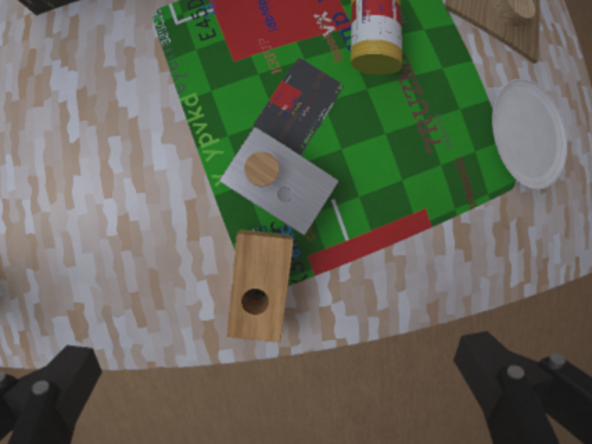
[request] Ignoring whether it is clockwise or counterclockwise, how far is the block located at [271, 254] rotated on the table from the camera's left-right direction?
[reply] 83 deg
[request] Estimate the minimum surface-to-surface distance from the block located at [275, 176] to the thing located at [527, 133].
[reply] 196 mm
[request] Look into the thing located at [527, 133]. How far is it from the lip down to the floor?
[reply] 7 mm
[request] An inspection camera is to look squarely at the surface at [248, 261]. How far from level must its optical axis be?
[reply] 90 deg
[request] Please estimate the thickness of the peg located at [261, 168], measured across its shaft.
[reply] 28 mm
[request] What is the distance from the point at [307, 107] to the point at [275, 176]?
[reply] 92 mm
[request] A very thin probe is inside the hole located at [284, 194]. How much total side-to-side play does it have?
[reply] 13 mm
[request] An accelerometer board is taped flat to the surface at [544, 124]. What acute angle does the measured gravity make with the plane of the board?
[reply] 90 deg
